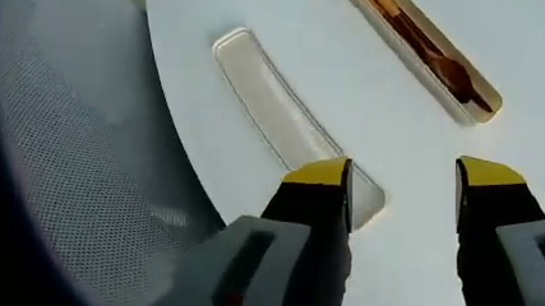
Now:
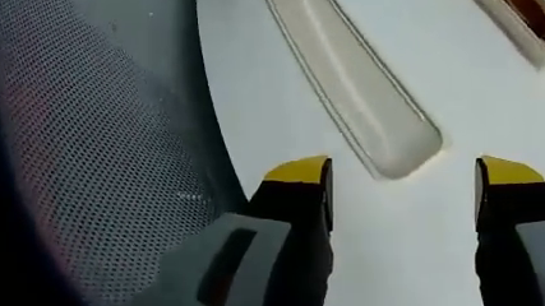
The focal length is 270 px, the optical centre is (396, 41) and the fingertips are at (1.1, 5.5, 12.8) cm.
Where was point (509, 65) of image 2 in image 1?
[439, 128]
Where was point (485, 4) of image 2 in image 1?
[416, 72]
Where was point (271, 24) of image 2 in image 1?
[231, 103]
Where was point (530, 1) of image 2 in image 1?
[458, 68]
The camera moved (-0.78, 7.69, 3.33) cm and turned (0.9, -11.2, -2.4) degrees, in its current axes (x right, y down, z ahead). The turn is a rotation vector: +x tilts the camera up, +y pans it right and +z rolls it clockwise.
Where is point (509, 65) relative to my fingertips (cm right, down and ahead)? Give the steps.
Match in image 1: (439, 128)
Lens distortion: small
With the camera's turn undone = (439, 128) rotated by (-0.9, 11.2, 2.4) degrees = (492, 140)
Shift in y = 140 - 65 = 75 px
Pixels from centre = 140 - 41 = 99 px
Depth = (focal length × move down - pixels from centre × move ahead) / shift = (270 × 7.69 - 99 × 3.33) / 75 = (2076.3 - 329.67) / 75 = 1746.63 / 75 = 23.3 cm
Right of the camera ≈ 10.5 cm
Down from the camera ≈ 2.3 cm
From the fingertips = (right, down, depth) - fingertips = (10.5, 2.3, 23.3) - (1.1, 5.5, 12.8) = (9.4, -3.2, 10.5) cm
If I closed now, would that point be between the fingertips? no
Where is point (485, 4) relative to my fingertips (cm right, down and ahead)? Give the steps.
Match in image 1: (416, 72)
Lens distortion: small
With the camera's turn undone = (416, 72) rotated by (-0.9, 11.2, 2.4) degrees = (469, 79)
Shift in y = 79 - 4 = 75 px
Pixels from centre = 79 - 41 = 38 px
Depth = (focal length × move down - pixels from centre × move ahead) / shift = (270 × 7.69 - 38 × 3.33) / 75 = (2076.3 - 126.54) / 75 = 1949.76 / 75 = 26.0 cm
Right of the camera ≈ 9.0 cm
Down from the camera ≈ -3.7 cm
From the fingertips = (right, down, depth) - fingertips = (9.0, -3.7, 26.0) - (1.1, 5.5, 12.8) = (7.9, -9.2, 13.2) cm
If I closed now, would that point be between the fingertips? no
